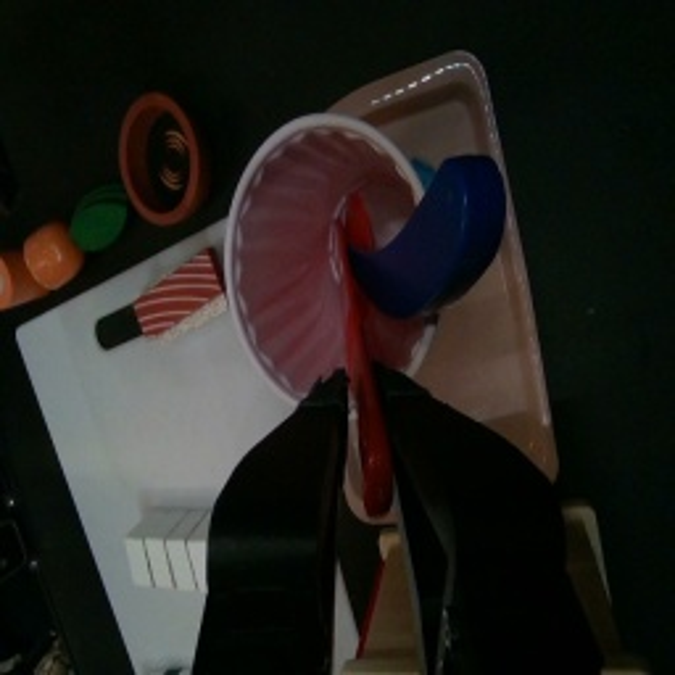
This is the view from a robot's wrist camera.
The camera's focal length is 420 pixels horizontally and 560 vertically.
- Estimate the camera's range to the red plastic cup at column 299, row 243.
- about 24.2 cm
- Estimate the camera's range to the board at column 180, row 433.
- about 36.8 cm
- What's the camera's distance to point column 288, row 162?
- about 19.0 cm
